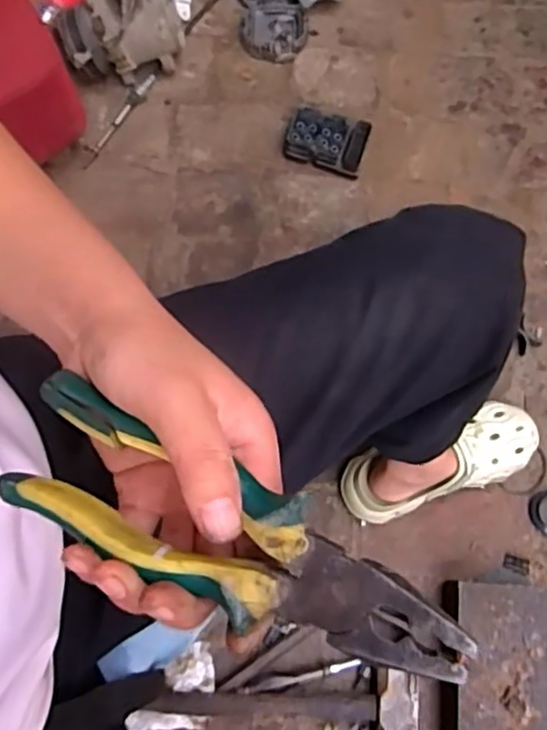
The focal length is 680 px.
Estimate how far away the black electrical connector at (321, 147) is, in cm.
101.6
